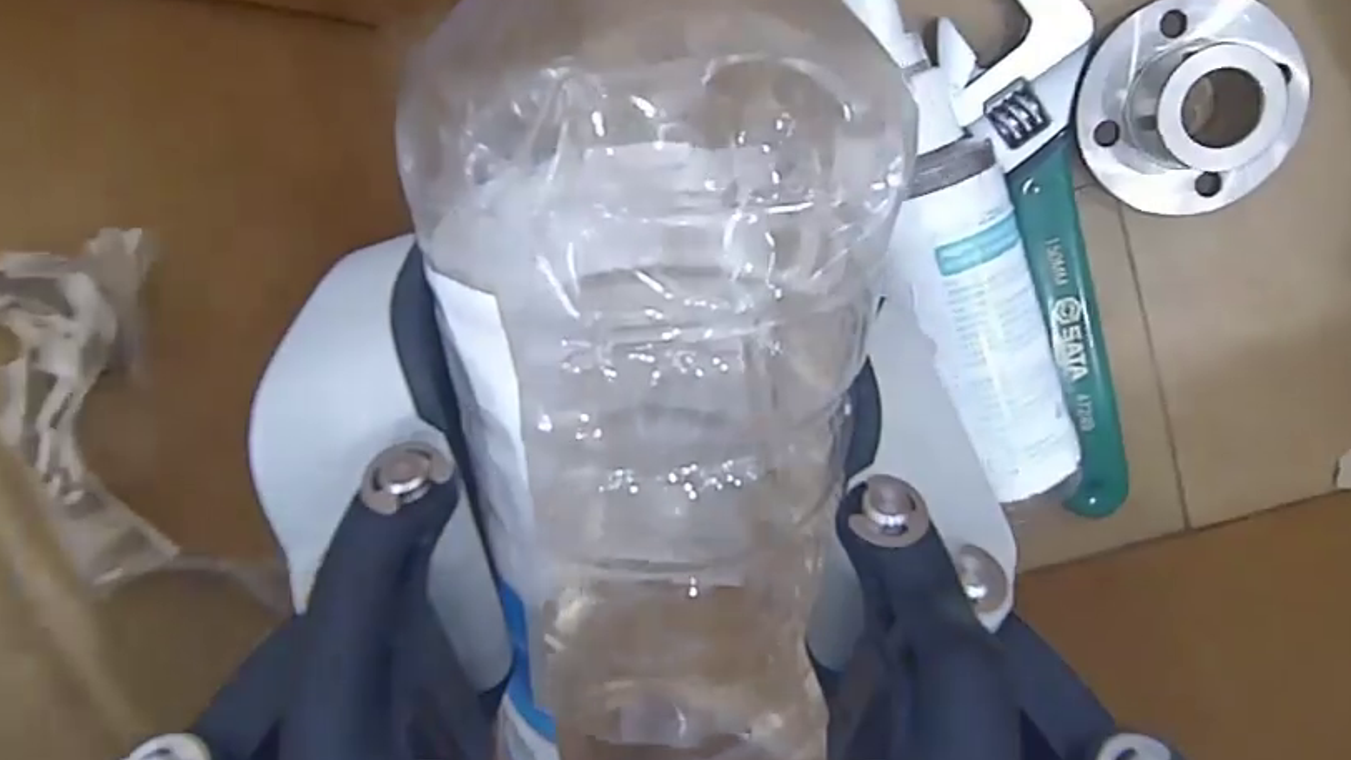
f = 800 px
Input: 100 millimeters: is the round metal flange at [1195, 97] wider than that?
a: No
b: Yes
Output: a: No
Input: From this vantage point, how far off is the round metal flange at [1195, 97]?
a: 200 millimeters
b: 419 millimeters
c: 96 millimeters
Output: a: 200 millimeters
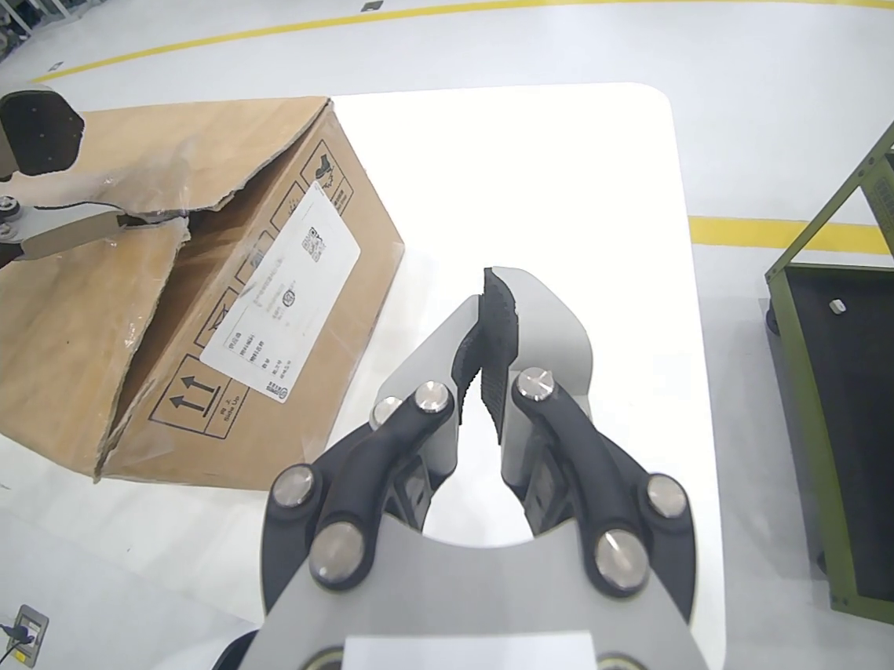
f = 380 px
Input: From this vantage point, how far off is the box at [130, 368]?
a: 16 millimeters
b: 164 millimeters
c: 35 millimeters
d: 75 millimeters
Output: b: 164 millimeters
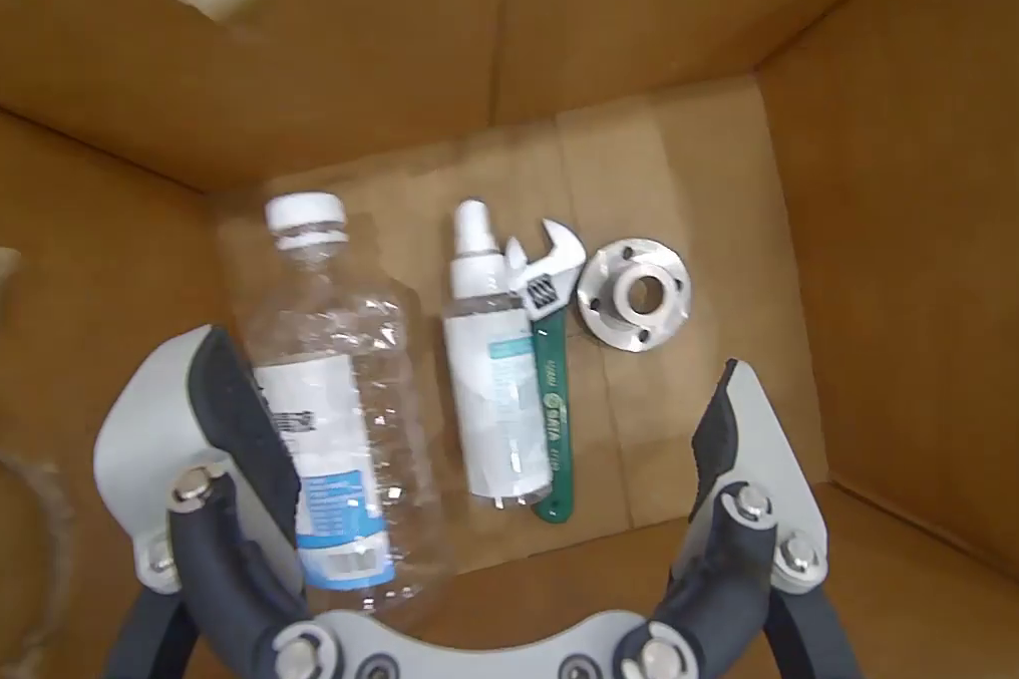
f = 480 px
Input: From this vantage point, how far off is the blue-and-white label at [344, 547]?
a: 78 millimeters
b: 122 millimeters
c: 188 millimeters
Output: c: 188 millimeters
